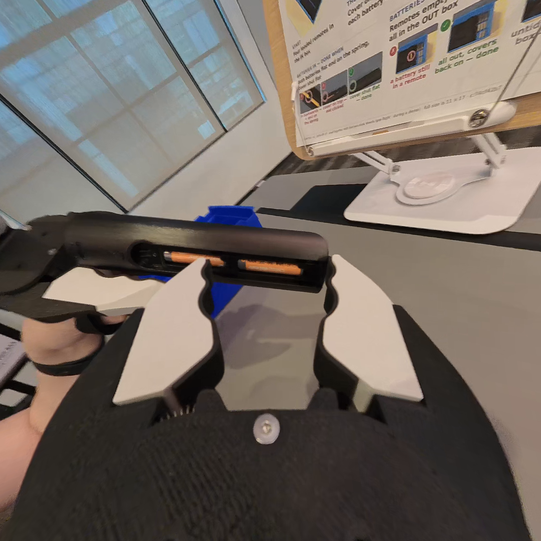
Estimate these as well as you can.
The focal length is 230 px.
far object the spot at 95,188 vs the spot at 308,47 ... spot at 95,188
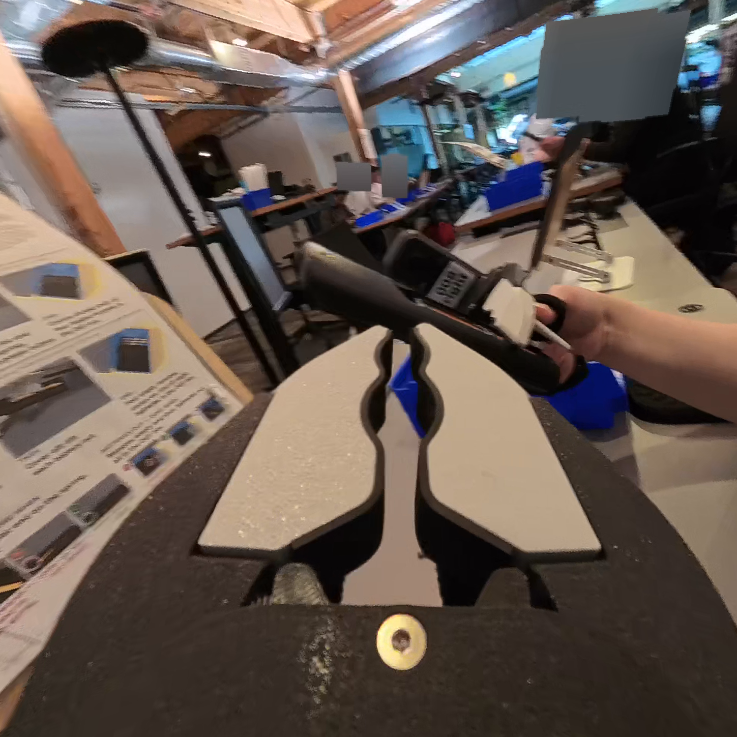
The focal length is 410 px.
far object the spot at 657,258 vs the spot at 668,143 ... spot at 668,143
